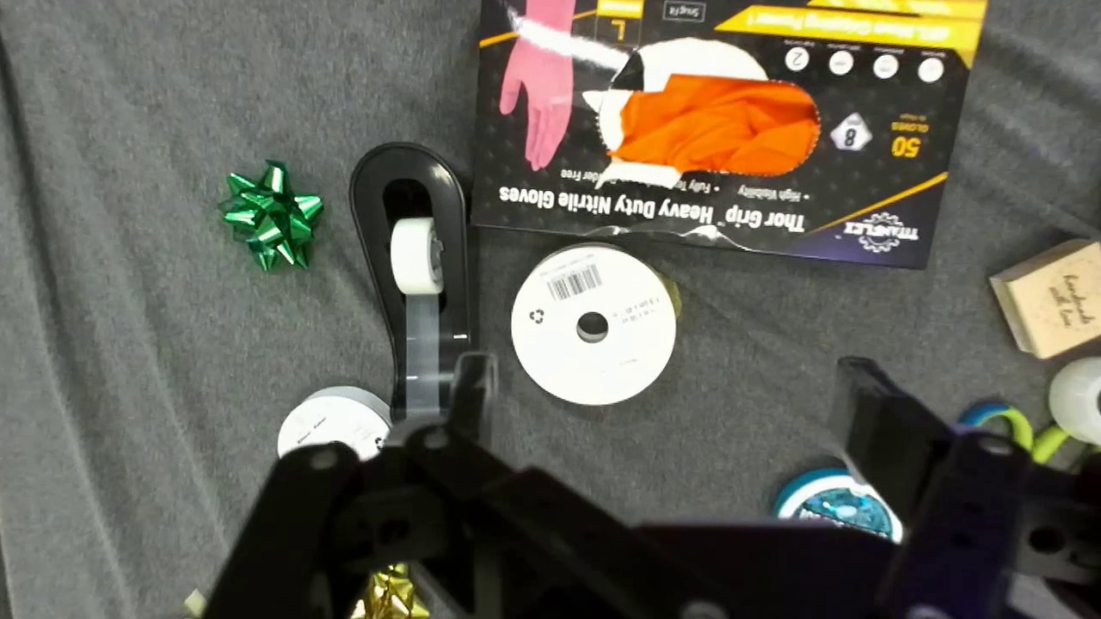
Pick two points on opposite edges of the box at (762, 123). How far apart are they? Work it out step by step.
Actual size ≈ 23.6 cm
Edge pixels: (476, 107), (956, 135)
Size in pixels = sqrt((956 - 476)^2 + (135 - 107)^2) = 481 px
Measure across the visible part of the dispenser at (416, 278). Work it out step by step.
Actual size ≈ 5.5 cm
Edge pixels: (374, 287), (466, 268)
Size in pixels = sqrt((466 - 374)^2 + (287 - 268)^2) = 94 px
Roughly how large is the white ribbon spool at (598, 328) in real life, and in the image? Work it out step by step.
Actual size ≈ 10.2 cm
Edge pixels: (521, 284), (665, 367)
Size in pixels = sqrt((665 - 521)^2 + (367 - 284)^2) = 166 px
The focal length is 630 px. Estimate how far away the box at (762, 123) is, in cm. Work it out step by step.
Depth = focal length * actual size / size in pixels = 630 * 23.6 / 481 = 30.9 cm
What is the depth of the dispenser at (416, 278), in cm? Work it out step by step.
Depth = focal length * actual size / size in pixels = 630 * 5.5 / 94 = 36.9 cm
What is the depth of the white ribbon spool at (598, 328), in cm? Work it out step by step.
Depth = focal length * actual size / size in pixels = 630 * 10.2 / 166 = 38.7 cm
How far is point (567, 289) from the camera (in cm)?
38.1
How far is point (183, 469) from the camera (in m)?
0.454
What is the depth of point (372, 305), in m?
0.414
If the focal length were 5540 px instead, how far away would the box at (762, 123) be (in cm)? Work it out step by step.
Depth = focal length * actual size / size in pixels = 5540 * 23.6 / 481 = 271.8 cm
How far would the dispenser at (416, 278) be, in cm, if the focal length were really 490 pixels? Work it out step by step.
Depth = focal length * actual size / size in pixels = 490 * 5.5 / 94 = 28.7 cm
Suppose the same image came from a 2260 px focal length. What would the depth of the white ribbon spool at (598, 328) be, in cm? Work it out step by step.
Depth = focal length * actual size / size in pixels = 2260 * 10.2 / 166 = 138.9 cm
